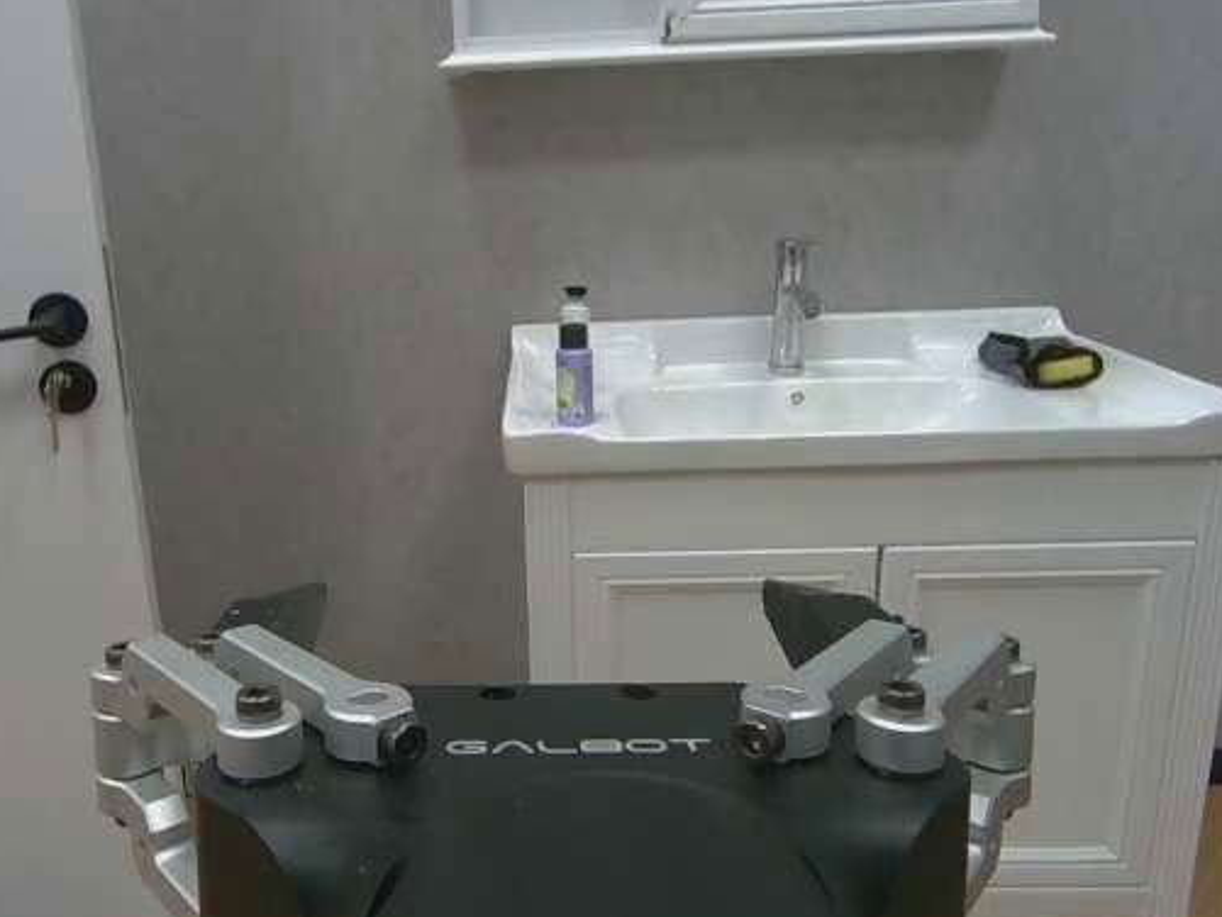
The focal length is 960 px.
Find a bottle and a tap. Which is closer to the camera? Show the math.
Bottle: pixel (576, 362), depth ≈ 113.2 cm
Tap: pixel (798, 306), depth ≈ 133.6 cm
Depths: 113.2 < 133.6
Closer to the camera: bottle
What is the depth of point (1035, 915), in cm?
113.7
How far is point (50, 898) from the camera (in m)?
1.031
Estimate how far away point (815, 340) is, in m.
1.411
